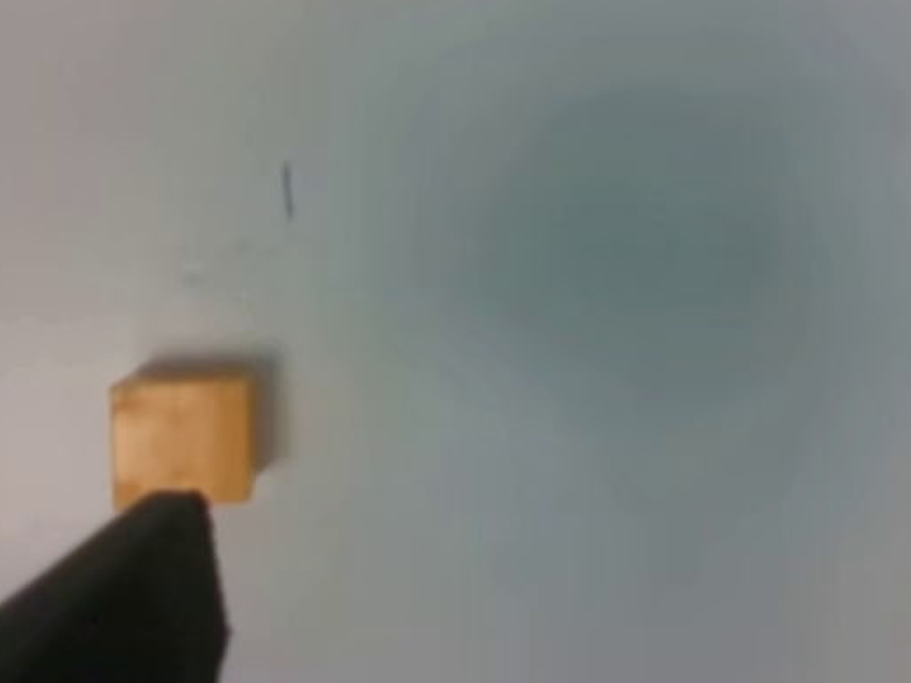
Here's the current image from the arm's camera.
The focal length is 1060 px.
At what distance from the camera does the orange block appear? roughly 357 millimeters
